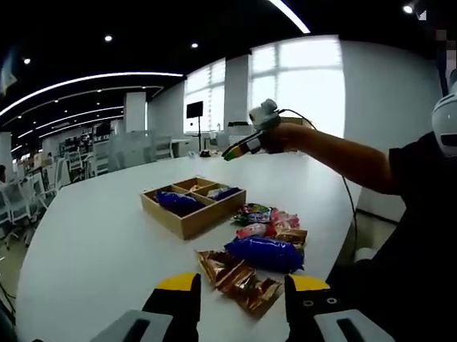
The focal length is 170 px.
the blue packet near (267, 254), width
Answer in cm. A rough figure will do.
5 centimetres.

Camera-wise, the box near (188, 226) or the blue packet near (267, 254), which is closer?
The blue packet.

